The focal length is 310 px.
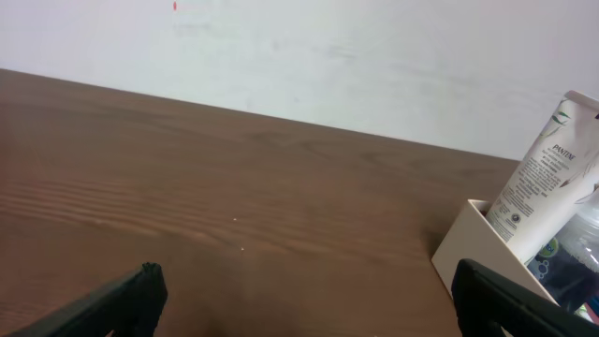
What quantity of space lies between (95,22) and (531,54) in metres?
0.768

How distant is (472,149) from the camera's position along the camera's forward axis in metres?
0.653

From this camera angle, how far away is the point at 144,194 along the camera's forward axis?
0.353 metres

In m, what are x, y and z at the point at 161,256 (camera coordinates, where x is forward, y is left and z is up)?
(0.286, 0.133, -0.082)

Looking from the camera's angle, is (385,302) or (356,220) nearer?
(385,302)

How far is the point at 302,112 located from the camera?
0.603 meters

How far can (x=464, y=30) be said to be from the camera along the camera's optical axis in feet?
1.714

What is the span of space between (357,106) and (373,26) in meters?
0.145

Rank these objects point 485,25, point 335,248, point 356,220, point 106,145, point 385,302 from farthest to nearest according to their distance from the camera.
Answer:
point 485,25 → point 106,145 → point 356,220 → point 335,248 → point 385,302

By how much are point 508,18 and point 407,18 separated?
173 millimetres

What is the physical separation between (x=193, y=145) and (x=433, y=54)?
17.53 inches

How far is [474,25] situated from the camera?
0.519 meters

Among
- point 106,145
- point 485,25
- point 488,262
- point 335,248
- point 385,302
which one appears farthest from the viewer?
point 485,25

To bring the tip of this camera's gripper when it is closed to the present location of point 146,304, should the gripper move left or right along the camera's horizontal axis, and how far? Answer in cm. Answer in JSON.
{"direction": "left", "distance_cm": 4.3}

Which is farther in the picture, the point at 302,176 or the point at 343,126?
the point at 343,126

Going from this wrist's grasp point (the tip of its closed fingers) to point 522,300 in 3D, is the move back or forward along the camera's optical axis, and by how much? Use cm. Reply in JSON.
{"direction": "back", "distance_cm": 2.8}

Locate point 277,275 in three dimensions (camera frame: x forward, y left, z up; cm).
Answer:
(29.5, 2.4, -10.3)

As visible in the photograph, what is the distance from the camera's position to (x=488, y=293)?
0.077 meters

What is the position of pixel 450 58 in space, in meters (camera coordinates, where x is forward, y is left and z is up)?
(0.548, -0.269, 0.202)

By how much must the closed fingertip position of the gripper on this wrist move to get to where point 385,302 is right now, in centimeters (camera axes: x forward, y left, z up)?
(19.7, -8.1, -9.5)

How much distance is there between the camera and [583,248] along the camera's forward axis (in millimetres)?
252

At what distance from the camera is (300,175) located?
45.2 centimetres

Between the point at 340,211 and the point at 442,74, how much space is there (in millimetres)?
355

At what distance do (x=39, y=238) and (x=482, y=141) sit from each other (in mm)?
735

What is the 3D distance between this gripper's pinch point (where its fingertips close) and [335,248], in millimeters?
254

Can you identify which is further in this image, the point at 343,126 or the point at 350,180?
the point at 343,126

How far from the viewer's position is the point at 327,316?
268mm
